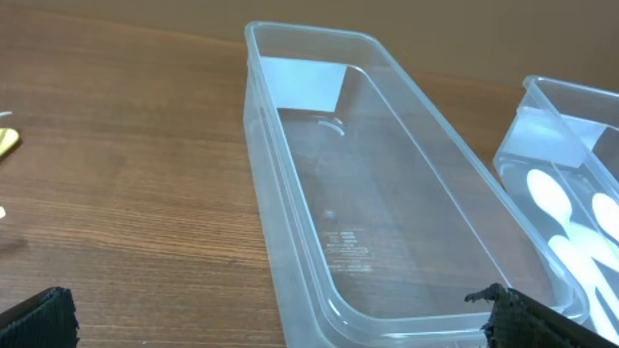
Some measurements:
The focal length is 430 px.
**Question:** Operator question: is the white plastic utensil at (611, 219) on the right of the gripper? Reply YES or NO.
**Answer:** YES

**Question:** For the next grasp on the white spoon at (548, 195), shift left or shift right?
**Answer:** right

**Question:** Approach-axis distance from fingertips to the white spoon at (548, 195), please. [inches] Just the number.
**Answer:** 12

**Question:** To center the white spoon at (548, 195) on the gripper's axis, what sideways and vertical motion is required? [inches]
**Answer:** right 10, down 6

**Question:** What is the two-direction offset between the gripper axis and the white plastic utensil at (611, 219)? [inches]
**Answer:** right 12, down 6

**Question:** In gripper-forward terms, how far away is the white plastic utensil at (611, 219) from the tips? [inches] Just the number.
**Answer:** 10

